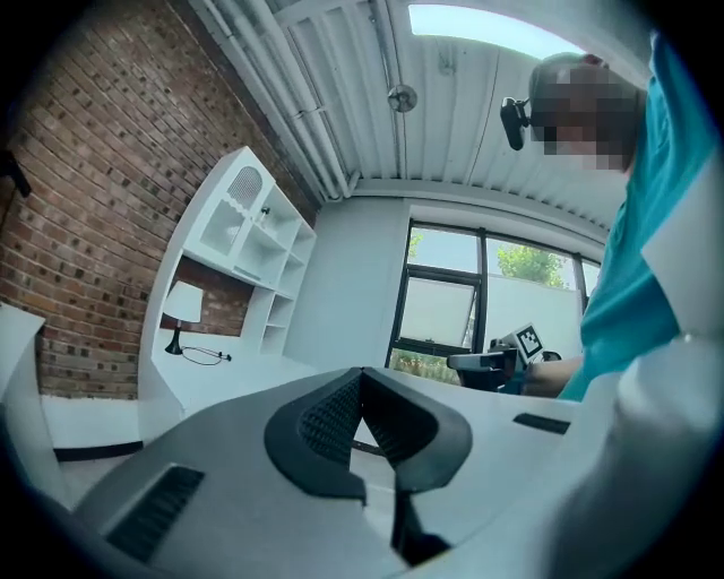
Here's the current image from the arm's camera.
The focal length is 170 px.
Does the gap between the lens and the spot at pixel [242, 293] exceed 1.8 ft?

yes

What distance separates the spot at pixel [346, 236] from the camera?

approx. 6.2 ft

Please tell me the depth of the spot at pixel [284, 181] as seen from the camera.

approx. 4.6 ft

